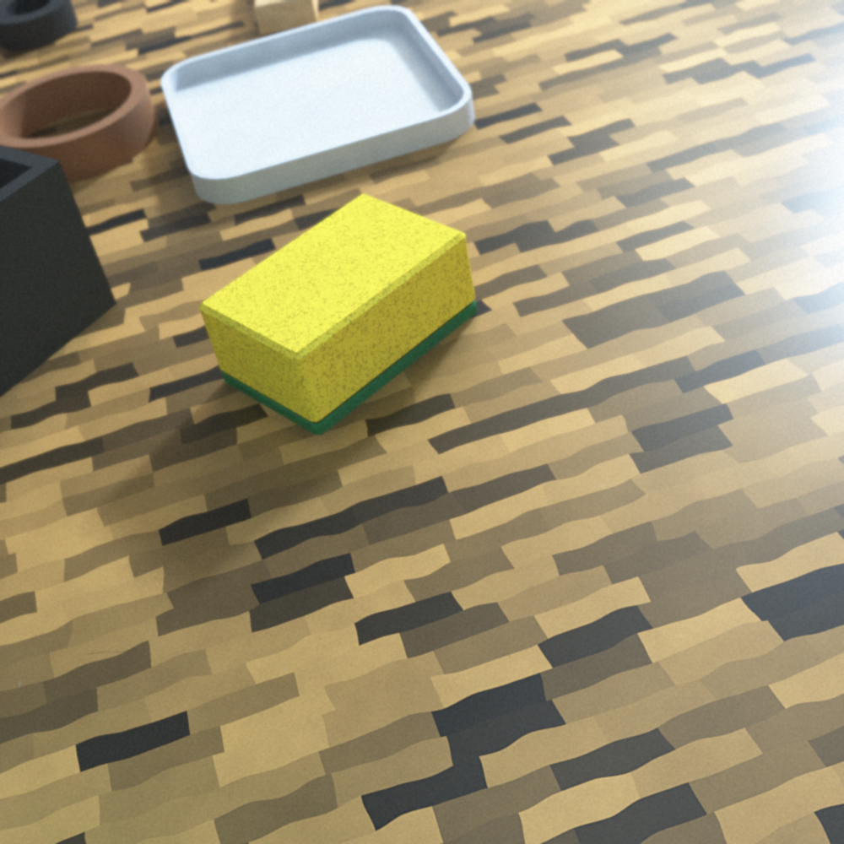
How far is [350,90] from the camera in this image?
0.678 metres

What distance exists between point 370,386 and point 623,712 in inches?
6.92

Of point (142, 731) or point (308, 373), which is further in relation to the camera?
point (308, 373)

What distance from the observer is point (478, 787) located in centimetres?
34.9

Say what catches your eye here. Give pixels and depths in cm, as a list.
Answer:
- sponge (341,311): 46.1 cm
- tray (314,104): 67.3 cm

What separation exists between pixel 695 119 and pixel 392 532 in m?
0.294

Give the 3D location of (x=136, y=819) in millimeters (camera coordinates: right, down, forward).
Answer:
(-84, 116, 359)

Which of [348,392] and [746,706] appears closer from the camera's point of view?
[746,706]

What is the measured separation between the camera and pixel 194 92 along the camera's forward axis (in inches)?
27.87

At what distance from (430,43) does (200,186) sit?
0.529ft

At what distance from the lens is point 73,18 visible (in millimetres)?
812

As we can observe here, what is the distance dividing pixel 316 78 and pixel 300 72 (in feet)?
0.049

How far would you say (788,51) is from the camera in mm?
638

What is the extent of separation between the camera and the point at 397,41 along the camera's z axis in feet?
2.346

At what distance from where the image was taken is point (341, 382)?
46.8 cm

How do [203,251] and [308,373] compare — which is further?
[203,251]

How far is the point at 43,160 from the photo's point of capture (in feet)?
1.692

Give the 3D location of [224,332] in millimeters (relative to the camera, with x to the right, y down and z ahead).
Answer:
(-76, -35, 476)
